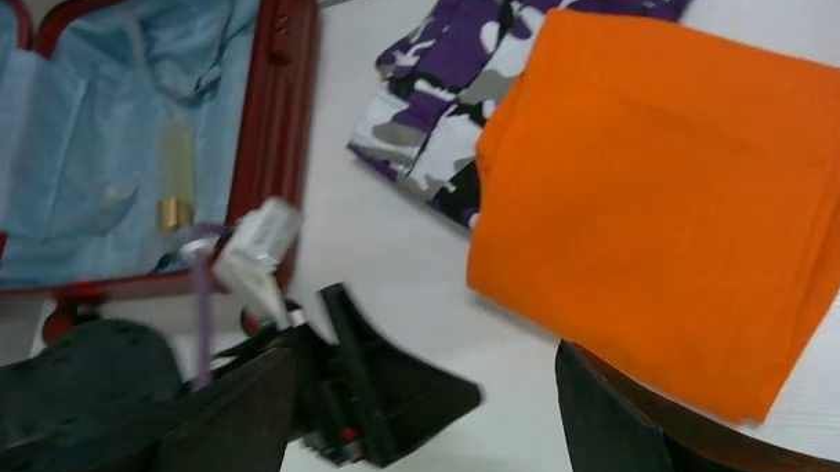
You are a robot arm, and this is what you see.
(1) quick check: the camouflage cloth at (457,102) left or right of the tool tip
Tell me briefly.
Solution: Right for the camouflage cloth at (457,102).
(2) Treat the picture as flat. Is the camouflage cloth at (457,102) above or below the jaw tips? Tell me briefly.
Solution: In the picture, the camouflage cloth at (457,102) is above the jaw tips.
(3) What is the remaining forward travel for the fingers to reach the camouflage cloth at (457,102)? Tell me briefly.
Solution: Approximately 41.0 centimeters.
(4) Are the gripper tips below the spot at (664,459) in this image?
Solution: No.
